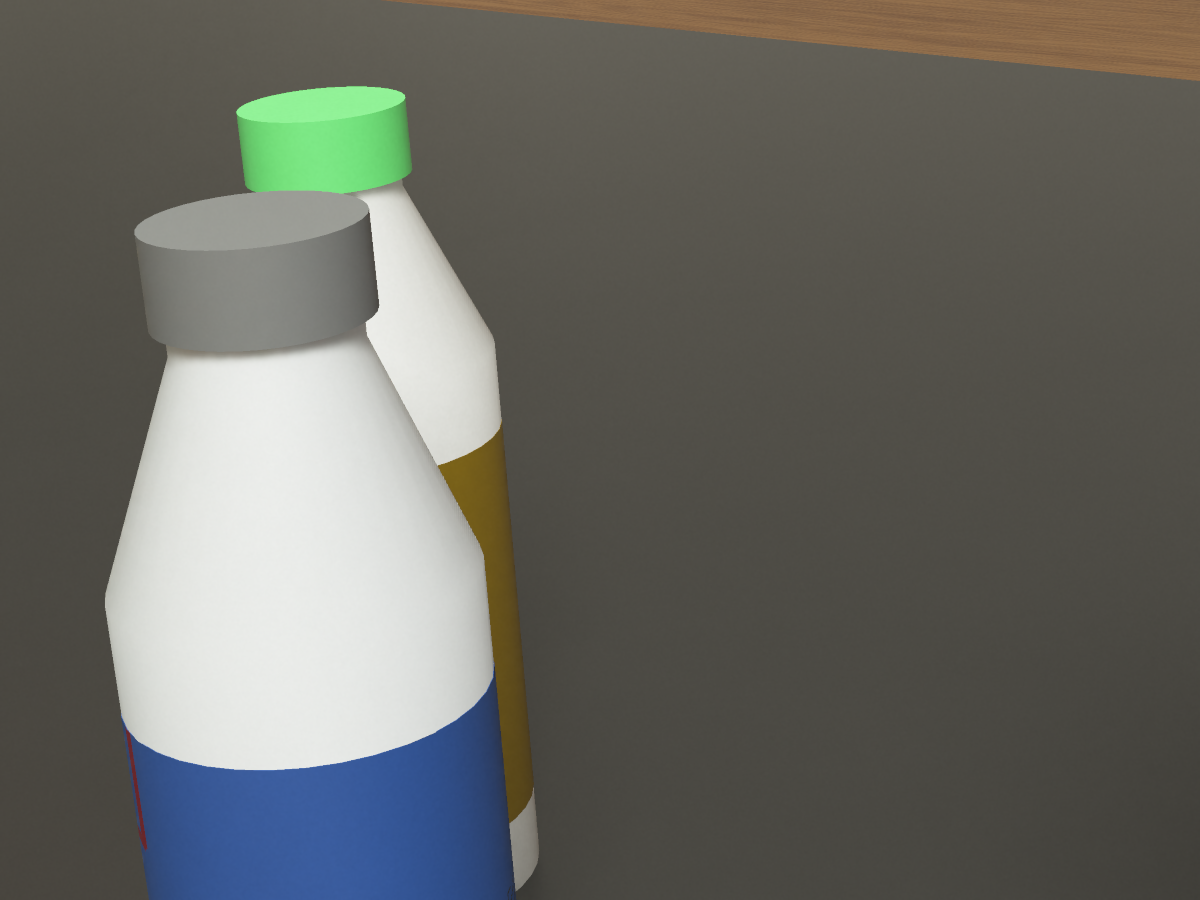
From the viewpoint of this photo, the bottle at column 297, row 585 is 29.8 cm away.
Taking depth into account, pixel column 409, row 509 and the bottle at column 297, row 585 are 1.8 cm apart.
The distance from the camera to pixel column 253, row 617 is 29.8 cm.
